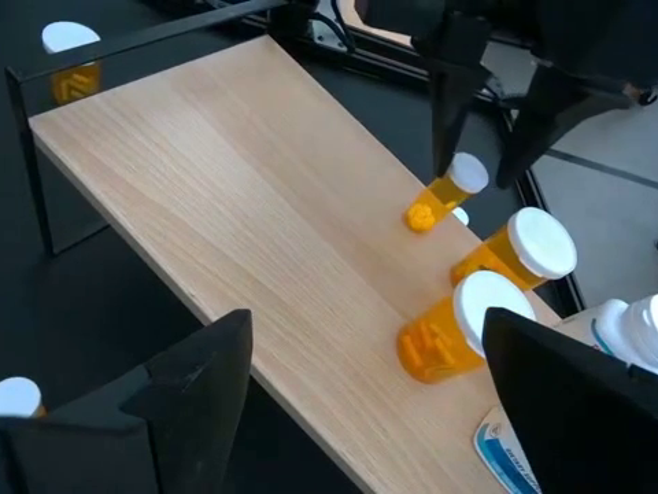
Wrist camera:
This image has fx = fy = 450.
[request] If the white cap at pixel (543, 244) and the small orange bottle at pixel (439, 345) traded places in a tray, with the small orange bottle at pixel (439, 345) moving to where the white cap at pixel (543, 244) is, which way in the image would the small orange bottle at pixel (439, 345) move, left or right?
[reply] right
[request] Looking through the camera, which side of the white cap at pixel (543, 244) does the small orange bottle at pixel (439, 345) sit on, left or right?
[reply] left
